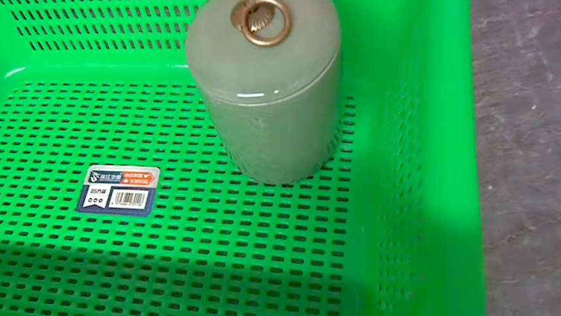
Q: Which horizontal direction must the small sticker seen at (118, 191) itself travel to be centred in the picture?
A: right
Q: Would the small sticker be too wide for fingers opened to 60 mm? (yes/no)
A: no
